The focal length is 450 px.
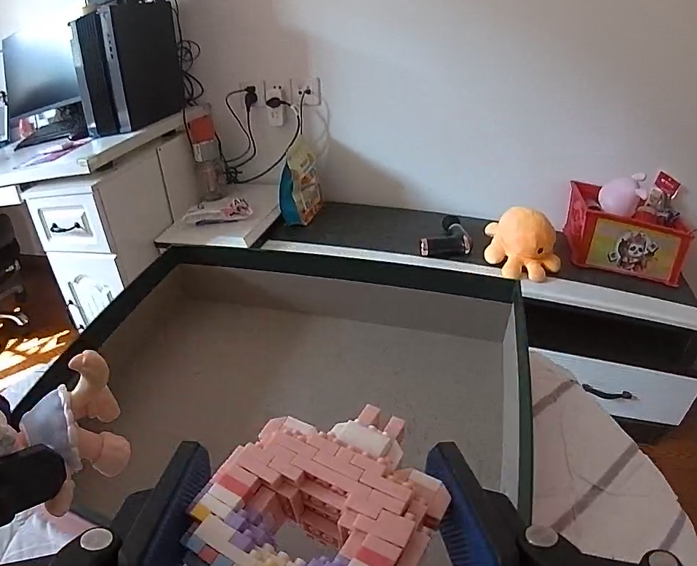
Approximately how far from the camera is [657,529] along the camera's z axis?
0.183m

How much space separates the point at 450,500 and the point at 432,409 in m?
0.184

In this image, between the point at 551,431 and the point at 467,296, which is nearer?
the point at 551,431

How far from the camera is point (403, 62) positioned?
1.115m

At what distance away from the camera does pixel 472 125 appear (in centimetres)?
115.4

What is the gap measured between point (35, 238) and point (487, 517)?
7.996 ft

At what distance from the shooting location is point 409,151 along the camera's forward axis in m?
1.241

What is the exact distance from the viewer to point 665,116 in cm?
95.7

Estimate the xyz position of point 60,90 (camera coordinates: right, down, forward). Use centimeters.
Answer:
(-95.8, -69.9, 120.4)

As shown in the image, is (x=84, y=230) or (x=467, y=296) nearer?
(x=467, y=296)

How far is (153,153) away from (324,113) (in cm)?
49.2

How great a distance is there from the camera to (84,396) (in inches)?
5.33

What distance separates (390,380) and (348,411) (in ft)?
0.129

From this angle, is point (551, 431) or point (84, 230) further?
point (84, 230)

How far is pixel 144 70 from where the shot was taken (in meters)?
1.034

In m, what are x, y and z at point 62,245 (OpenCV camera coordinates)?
(-0.758, -0.122, 1.027)

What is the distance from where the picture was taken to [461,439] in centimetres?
25.4

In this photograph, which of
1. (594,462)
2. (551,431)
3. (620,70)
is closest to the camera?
(594,462)

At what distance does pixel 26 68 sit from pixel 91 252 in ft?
2.927

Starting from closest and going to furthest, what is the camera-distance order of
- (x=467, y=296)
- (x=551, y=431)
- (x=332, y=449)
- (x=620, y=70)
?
1. (x=332, y=449)
2. (x=551, y=431)
3. (x=467, y=296)
4. (x=620, y=70)

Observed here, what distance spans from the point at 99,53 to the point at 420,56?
841 mm

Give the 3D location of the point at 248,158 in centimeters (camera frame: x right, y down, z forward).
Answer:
(-30.6, -39.4, 134.8)

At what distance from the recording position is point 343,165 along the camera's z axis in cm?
131.6
